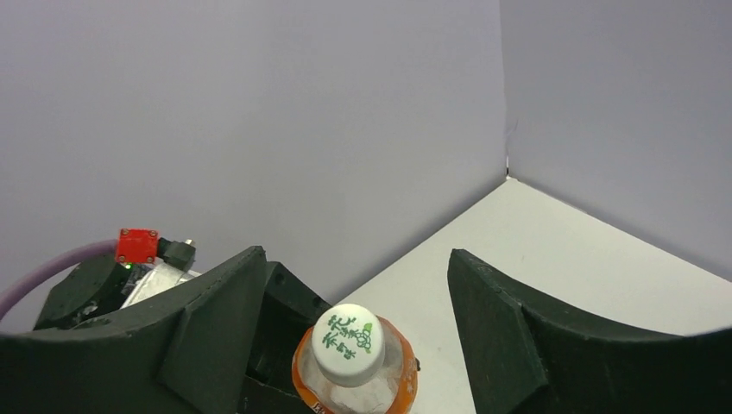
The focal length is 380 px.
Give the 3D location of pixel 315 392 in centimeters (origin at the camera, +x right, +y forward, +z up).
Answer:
(-2.3, 18.3, -9.1)

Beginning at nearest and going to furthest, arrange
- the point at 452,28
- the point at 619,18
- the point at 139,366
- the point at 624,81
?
the point at 139,366, the point at 619,18, the point at 624,81, the point at 452,28

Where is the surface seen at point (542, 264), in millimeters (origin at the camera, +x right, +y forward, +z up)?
(367, 763, -118)

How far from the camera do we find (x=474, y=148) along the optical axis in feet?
2.843

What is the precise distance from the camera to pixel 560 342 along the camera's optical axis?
0.065 meters

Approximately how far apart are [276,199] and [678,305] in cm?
71.0

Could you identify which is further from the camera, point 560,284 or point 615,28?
point 560,284

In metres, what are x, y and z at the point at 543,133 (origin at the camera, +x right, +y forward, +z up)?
(0.393, 0.813, 0.160)

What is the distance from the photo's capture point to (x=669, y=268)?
0.684m

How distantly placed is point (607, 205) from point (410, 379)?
2.512ft

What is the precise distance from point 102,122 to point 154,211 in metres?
0.139

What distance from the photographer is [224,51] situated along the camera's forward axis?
0.498 metres

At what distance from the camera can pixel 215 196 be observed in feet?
1.899

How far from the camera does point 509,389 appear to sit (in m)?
0.087

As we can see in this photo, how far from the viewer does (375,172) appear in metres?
0.733

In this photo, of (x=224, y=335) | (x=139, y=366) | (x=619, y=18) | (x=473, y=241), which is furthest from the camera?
(x=473, y=241)

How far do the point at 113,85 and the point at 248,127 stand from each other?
17.3 cm

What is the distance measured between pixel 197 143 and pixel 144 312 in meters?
0.501

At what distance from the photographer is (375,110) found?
0.672 meters

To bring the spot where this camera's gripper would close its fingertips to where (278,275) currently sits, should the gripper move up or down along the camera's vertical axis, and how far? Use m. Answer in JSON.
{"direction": "down", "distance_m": 0.026}

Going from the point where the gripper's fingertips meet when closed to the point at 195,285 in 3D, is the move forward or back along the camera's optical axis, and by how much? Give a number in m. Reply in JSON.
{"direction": "back", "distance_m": 0.050}

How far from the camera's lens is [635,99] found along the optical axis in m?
0.610

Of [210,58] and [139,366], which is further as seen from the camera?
[210,58]

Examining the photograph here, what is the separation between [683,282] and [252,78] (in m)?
0.805

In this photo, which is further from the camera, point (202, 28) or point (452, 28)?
point (452, 28)

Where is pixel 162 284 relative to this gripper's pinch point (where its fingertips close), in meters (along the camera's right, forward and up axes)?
(-0.095, 0.033, -0.020)

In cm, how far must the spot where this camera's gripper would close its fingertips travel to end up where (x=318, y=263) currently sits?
62.1
